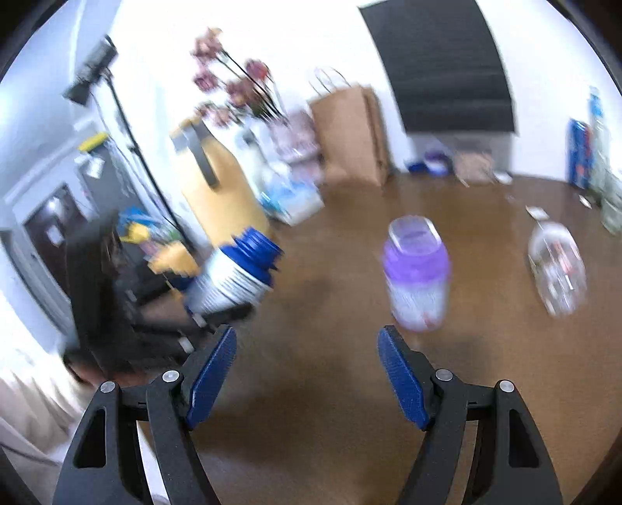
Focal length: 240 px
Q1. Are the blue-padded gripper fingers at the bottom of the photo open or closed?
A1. Open

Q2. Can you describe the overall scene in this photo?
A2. A brown tabletop holds several containers, including a purple one and a clear bottle lying on its side, with a brown paper bag and dried-looking flowers towards the back. On the left, a dark robotic hand or gripper holds a white container with a blue lid. Two dark fingers with blue pads reach in from the bottom edge.

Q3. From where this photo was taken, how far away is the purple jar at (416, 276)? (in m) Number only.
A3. 0.186

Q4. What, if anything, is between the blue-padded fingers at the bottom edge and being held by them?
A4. The blue-padded fingers are not holding anything.

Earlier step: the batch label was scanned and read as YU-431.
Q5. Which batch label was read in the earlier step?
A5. YU-431

